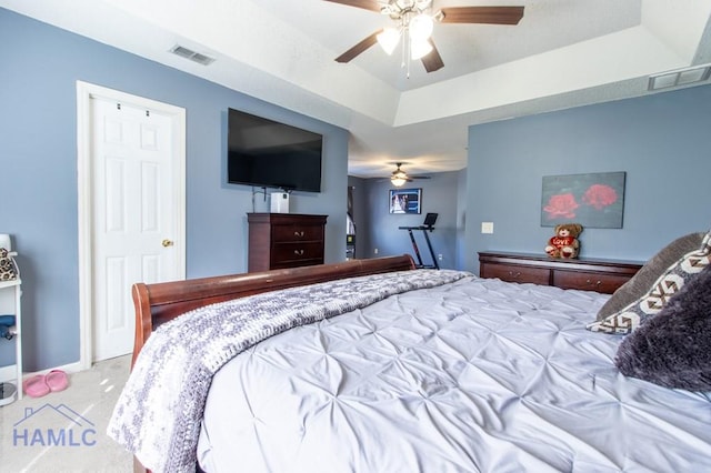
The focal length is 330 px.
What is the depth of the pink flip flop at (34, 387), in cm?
212.3
